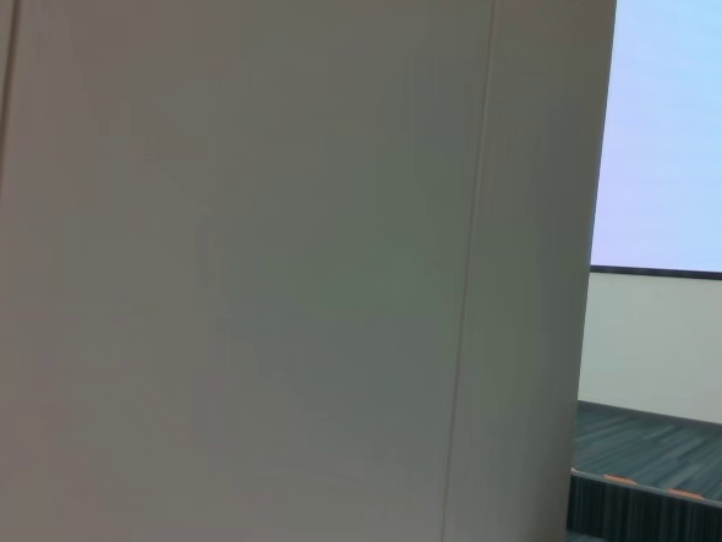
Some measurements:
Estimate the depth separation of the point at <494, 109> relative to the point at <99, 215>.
By about 317 mm.

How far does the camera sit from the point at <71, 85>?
319 mm from the camera.

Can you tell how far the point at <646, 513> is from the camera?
Roughly 3038 mm from the viewpoint.

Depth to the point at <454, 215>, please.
603 mm, roughly.

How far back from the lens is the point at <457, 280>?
It's roughly 616 mm from the lens.

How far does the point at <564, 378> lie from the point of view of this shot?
The camera is 868 mm from the point at <564, 378>.

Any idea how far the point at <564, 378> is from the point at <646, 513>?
I'd say 2505 mm.

